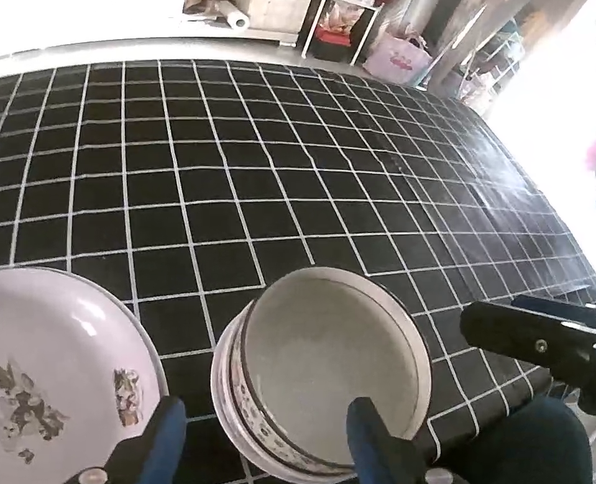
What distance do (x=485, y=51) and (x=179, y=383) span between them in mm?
2765

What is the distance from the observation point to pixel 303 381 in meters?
0.171

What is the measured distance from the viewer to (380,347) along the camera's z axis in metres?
0.201

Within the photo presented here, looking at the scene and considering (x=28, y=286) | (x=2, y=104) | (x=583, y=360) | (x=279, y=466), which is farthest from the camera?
(x=2, y=104)

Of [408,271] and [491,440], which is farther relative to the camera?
[408,271]

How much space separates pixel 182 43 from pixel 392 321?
1.706 metres

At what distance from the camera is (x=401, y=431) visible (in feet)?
0.562

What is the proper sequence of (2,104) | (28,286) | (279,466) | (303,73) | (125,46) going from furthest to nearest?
(125,46), (303,73), (2,104), (28,286), (279,466)

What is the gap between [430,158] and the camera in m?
0.553

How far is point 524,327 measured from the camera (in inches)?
4.77

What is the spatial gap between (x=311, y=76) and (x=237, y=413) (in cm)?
57.0

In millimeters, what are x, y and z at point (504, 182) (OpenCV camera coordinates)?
(373, -119, 616)

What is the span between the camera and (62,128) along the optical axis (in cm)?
35.5

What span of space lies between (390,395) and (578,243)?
686 mm

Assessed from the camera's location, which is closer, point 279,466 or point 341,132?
point 279,466

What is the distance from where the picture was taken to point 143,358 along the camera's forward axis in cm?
19.1

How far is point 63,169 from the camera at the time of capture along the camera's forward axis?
319mm

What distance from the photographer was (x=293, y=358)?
0.176 metres

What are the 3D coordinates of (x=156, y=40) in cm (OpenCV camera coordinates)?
(-60.2, -94.4, 147.5)

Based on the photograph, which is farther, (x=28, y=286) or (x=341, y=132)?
(x=341, y=132)

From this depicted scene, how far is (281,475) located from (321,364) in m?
0.060

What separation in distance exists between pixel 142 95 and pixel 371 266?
344mm

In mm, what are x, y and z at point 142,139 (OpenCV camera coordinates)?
(-163, -115, 376)
